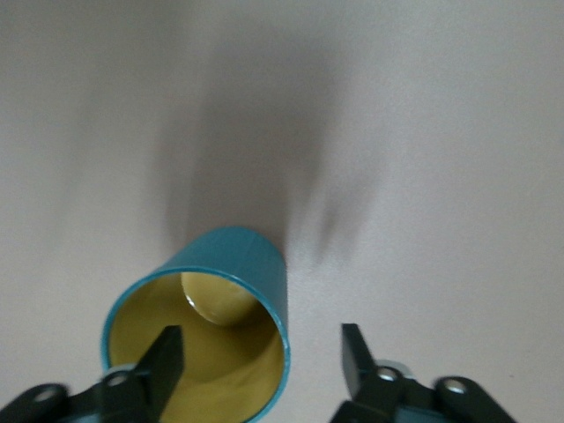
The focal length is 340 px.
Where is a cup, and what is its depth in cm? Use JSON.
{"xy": [220, 290], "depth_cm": 22.0}
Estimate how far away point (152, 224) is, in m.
0.23
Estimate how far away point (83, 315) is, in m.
0.24
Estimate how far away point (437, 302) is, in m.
0.23
